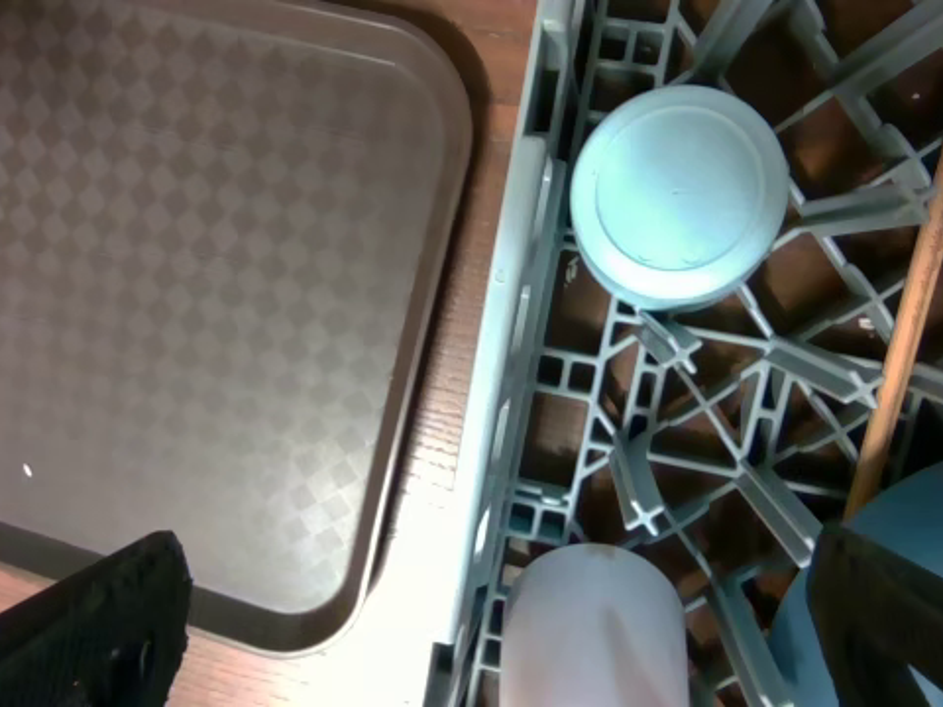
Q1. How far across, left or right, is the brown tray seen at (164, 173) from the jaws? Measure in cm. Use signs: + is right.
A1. -15.2

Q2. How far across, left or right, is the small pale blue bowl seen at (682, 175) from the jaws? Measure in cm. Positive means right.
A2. 5.2

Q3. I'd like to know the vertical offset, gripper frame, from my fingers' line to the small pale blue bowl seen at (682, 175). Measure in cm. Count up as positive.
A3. 4.3

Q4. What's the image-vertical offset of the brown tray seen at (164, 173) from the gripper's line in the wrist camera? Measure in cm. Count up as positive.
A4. 2.3

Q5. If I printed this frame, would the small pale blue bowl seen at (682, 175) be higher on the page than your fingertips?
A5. yes

